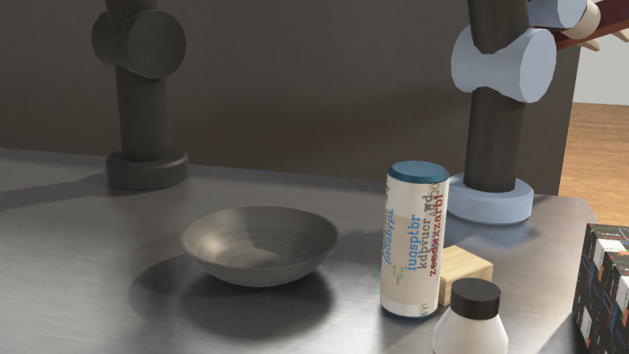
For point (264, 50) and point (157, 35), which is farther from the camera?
point (264, 50)

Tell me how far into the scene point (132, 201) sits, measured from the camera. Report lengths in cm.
81.1

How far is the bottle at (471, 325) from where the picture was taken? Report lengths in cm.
37.2

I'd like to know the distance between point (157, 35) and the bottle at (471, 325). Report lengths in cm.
59.5

